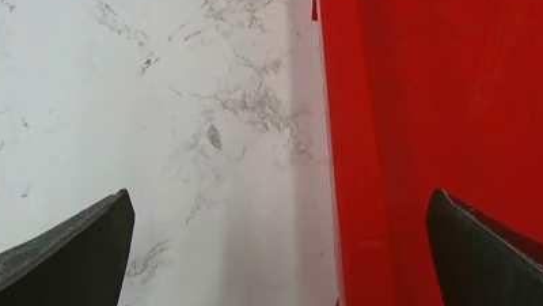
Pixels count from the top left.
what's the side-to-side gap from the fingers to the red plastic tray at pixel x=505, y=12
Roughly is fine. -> right by 12 cm
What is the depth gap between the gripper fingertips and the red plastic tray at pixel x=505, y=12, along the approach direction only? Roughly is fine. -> ~15 cm
